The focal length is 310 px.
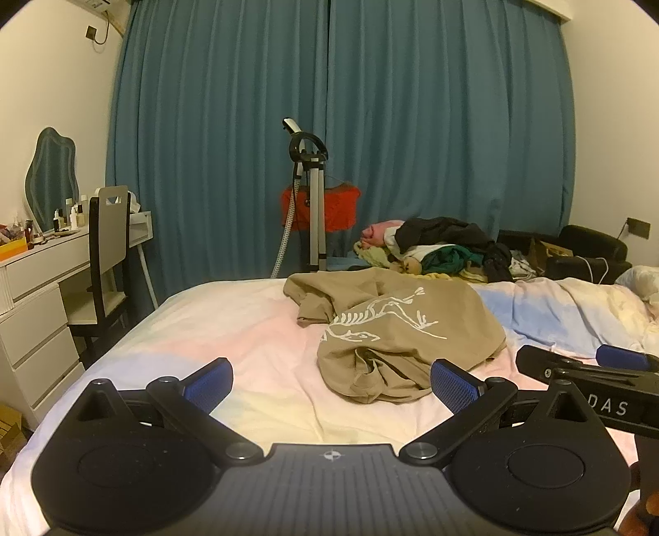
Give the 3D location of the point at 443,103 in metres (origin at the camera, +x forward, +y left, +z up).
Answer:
(1.504, -0.660, 1.088)

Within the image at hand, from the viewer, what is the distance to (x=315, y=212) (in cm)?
124.8

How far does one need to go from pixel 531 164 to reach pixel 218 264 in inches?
84.93

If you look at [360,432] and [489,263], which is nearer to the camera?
[360,432]

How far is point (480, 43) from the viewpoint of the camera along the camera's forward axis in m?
1.336

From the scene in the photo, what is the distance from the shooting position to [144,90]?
147.3 cm

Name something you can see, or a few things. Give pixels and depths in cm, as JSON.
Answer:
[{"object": "bed", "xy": [247, 330], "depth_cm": 53.6}, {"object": "crumpled tan T-shirt", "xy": [395, 330], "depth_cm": 44.1}]

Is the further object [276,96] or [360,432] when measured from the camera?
[276,96]

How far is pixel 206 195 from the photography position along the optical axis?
174.2cm

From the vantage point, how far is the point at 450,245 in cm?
132.6

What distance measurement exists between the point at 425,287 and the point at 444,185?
4.398 feet

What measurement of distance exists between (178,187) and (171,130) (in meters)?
0.401

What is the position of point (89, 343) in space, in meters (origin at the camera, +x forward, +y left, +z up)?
(1.136, 1.219, -0.287)

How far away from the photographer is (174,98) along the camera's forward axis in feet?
4.988

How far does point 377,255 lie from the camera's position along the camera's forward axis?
4.909 ft

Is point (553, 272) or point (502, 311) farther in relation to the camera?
point (553, 272)

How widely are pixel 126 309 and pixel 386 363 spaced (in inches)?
56.82

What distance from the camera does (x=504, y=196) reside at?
164.1 cm
